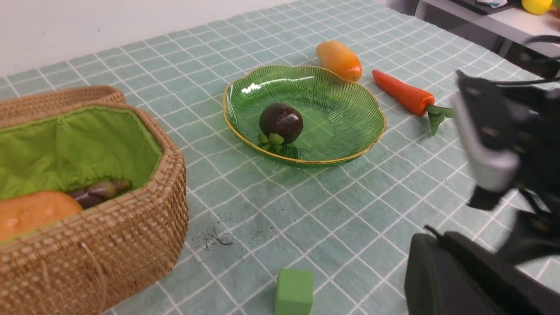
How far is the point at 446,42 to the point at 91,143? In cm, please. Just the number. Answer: 91.1
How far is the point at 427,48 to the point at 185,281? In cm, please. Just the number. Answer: 82.9
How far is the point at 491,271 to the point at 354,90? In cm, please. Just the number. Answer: 60.7
